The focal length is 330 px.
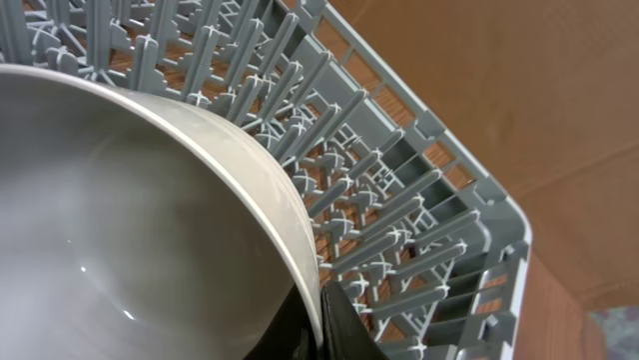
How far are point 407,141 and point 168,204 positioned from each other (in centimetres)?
28.4

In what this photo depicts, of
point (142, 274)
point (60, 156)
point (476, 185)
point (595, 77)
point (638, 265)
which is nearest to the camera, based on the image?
point (60, 156)

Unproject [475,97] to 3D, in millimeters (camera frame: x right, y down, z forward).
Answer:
(227, -116, 459)

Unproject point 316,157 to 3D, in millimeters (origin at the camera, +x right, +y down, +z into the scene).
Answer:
(-1, -23, 355)

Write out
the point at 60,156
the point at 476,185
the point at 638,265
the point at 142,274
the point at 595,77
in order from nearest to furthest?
the point at 60,156 → the point at 142,274 → the point at 476,185 → the point at 595,77 → the point at 638,265

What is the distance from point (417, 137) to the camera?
354 mm

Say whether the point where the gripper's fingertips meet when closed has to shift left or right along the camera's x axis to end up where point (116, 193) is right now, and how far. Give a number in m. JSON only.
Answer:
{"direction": "left", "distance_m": 0.081}

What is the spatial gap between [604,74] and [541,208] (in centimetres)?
19.3

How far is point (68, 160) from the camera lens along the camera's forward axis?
0.117m

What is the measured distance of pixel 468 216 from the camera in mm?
304

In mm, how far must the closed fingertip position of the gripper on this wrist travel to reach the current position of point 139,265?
91

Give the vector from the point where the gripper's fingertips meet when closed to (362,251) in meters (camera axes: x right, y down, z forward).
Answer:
(0.036, 0.021, 0.156)

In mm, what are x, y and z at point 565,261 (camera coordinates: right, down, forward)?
(377, 125, 486)

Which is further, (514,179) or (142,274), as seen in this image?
(514,179)

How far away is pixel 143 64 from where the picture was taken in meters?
0.216

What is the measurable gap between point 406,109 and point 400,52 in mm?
176

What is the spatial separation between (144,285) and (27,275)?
40 millimetres

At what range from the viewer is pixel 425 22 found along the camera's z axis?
455 mm

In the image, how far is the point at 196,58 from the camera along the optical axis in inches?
10.31

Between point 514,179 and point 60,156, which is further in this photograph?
point 514,179

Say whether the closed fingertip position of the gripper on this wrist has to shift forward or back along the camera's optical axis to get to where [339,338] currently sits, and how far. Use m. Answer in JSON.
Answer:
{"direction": "back", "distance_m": 0.034}

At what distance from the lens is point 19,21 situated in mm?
206

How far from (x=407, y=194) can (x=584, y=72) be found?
0.270m

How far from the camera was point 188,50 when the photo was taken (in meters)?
0.337

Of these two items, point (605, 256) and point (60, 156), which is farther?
point (605, 256)

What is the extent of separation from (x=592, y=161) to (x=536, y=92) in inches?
4.50

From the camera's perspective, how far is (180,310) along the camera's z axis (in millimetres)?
142
